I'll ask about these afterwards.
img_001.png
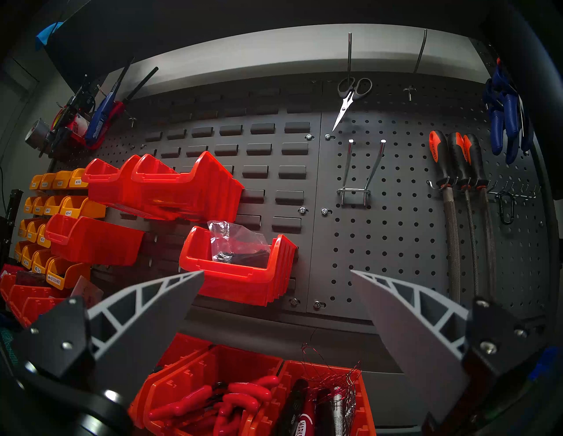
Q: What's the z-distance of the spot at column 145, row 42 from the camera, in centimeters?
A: The depth is 55.7 cm.
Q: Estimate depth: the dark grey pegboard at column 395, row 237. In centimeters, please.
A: Roughly 32.9 cm.
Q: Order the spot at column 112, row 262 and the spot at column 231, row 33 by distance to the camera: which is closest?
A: The spot at column 112, row 262, I think.
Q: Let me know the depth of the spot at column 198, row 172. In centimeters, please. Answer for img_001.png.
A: 25.5 cm from the camera.
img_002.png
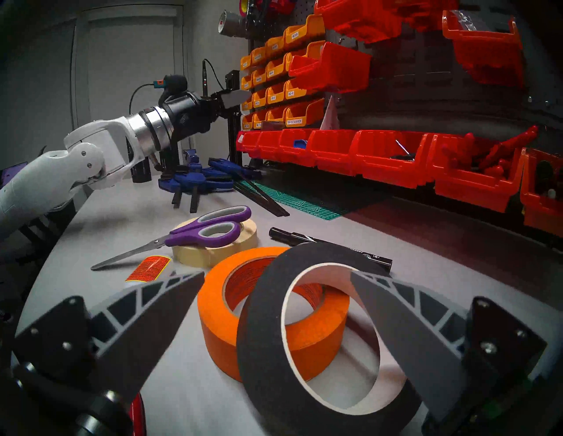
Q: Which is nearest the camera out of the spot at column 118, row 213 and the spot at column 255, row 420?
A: The nearer one is the spot at column 255, row 420.
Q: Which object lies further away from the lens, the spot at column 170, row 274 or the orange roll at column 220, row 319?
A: The spot at column 170, row 274 sits farther back.
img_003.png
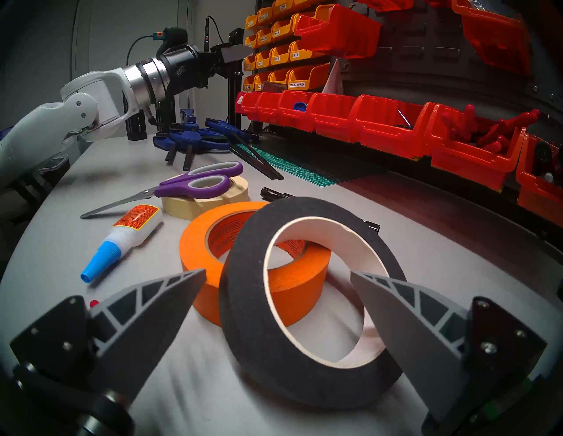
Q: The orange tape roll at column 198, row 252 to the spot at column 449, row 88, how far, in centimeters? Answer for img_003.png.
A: Best guess: 47.5 cm.
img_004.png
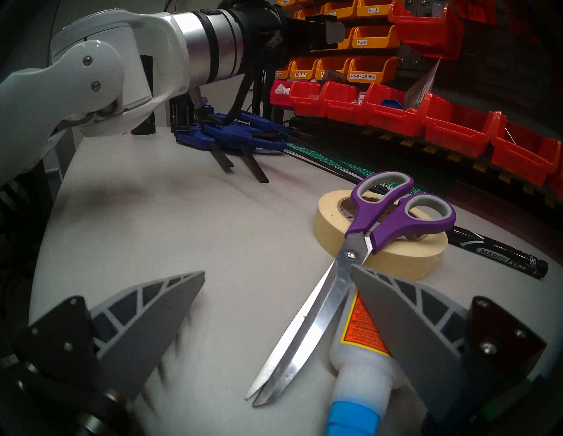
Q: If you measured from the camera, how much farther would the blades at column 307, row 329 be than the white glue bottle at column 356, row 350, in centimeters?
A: I'd say 2.3 cm.
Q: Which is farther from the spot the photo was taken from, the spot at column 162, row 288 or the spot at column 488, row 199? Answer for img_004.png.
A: The spot at column 488, row 199.
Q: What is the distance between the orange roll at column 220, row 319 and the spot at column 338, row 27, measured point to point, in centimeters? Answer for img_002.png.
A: Looks like 48.3 cm.
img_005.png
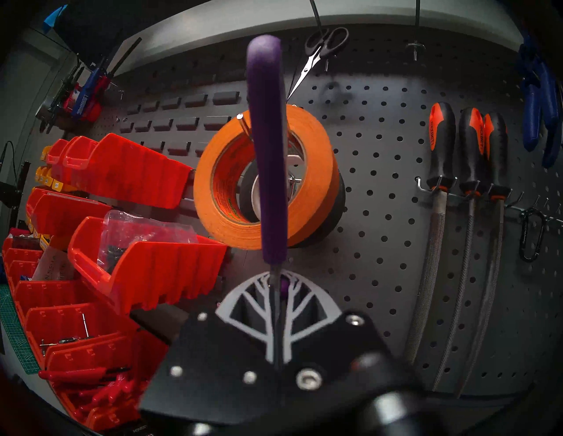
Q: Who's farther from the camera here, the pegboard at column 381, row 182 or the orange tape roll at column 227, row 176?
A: The pegboard is further away.
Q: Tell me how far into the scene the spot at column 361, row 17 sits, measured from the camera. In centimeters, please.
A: I'd say 43.1 cm.
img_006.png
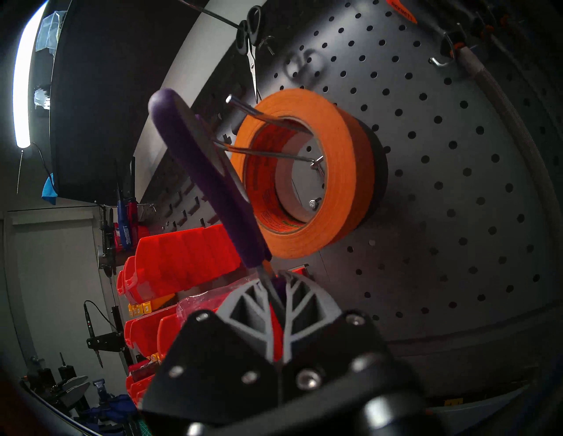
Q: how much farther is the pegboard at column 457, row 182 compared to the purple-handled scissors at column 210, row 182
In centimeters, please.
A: The pegboard at column 457, row 182 is 7.7 cm farther back.
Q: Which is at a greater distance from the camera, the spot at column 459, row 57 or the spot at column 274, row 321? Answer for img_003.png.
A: The spot at column 459, row 57 is more distant.
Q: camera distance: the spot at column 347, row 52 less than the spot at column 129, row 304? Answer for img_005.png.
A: No.
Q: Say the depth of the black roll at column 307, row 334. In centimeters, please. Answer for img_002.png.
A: Around 12.0 cm.
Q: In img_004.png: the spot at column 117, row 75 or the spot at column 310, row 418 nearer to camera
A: The nearer one is the spot at column 310, row 418.
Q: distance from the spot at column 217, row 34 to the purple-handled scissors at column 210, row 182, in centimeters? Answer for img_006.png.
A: Around 50.4 cm, point to point.
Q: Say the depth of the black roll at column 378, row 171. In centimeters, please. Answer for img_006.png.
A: About 15.3 cm.
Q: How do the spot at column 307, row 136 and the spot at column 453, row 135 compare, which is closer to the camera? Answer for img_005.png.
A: That's the spot at column 307, row 136.
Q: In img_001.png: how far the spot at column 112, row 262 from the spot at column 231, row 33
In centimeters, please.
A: Somewhere around 66.3 cm.
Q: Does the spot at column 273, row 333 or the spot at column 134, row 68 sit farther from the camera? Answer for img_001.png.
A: The spot at column 134, row 68 lies farther out.
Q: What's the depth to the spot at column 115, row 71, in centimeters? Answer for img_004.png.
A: Around 12.2 cm.
